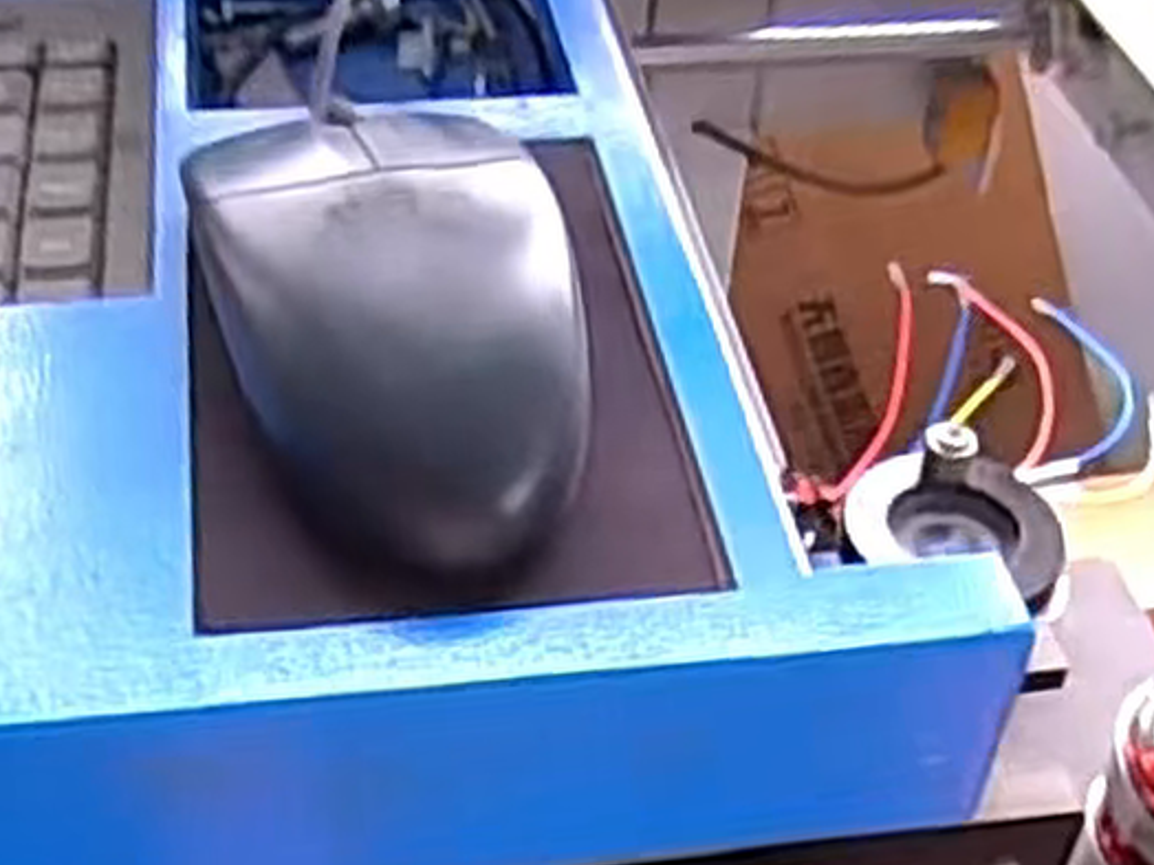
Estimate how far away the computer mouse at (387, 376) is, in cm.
27.9
